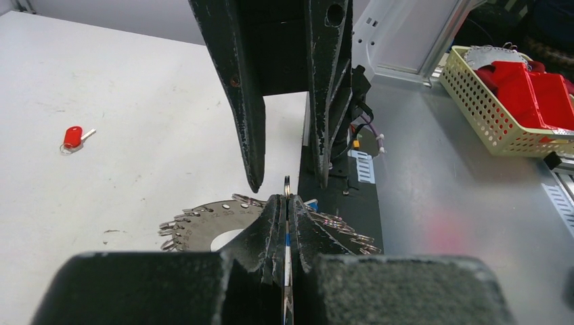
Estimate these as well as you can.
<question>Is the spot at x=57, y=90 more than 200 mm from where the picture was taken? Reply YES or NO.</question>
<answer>YES.</answer>
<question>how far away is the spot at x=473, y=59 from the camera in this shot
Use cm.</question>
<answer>Around 67.3 cm.</answer>
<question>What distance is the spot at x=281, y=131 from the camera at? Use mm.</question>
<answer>Maybe 527 mm.</answer>
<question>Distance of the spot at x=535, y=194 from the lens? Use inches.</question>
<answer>Approximately 21.0 in.</answer>
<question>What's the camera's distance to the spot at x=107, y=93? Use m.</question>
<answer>Roughly 0.527 m from the viewpoint.</answer>
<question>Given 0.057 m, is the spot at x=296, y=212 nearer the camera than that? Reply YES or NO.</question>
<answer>NO.</answer>
